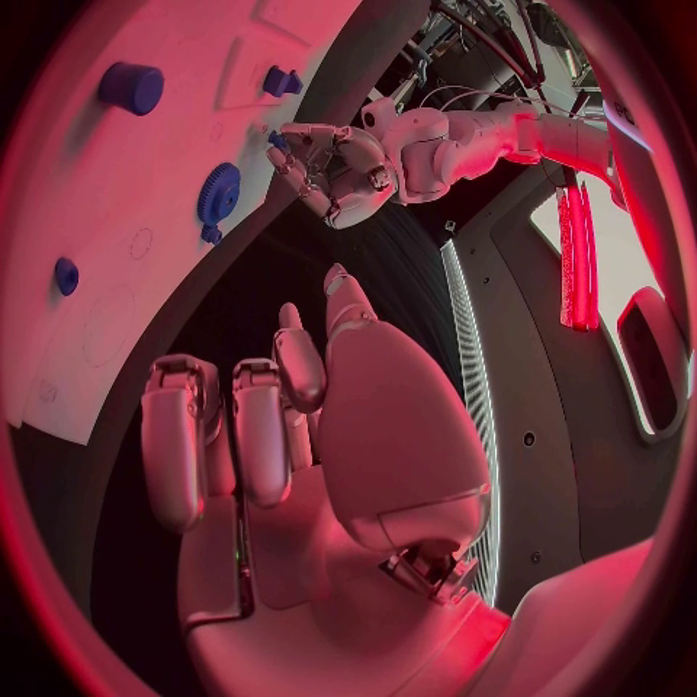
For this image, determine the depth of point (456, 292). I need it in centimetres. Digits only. 225.9
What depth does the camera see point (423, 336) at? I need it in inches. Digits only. 54.8
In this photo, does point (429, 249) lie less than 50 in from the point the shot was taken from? no
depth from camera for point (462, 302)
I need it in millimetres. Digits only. 2136
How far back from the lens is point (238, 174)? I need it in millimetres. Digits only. 167
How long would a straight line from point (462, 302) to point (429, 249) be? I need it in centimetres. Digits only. 73.3
